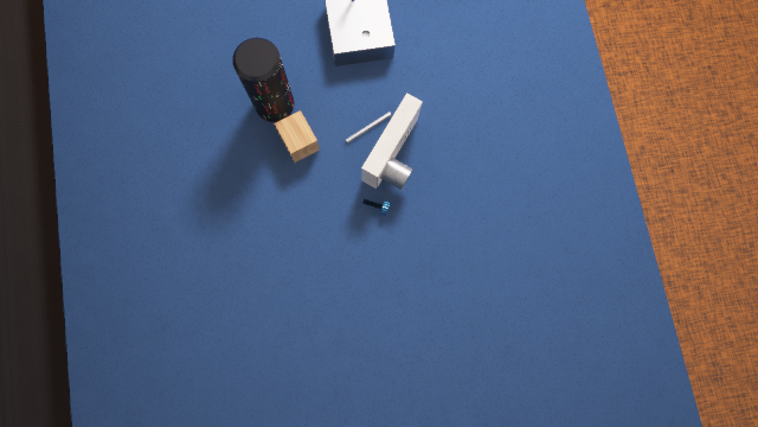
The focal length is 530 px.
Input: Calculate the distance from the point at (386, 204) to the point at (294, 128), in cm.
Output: 15 centimetres
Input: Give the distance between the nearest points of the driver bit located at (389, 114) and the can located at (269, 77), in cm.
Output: 8 centimetres
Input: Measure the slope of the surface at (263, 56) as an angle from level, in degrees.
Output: 0°
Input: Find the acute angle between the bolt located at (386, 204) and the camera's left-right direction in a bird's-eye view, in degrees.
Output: 17°
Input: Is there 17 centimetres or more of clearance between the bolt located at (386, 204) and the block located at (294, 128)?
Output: no
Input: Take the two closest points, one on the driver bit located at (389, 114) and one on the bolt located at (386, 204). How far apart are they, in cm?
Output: 8 centimetres
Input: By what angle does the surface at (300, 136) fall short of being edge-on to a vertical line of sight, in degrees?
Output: 90°
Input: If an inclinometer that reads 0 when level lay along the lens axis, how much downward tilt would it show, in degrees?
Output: 79°
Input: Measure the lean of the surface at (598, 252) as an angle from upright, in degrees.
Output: 90°
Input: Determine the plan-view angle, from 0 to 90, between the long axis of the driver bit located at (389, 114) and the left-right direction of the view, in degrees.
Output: 34°
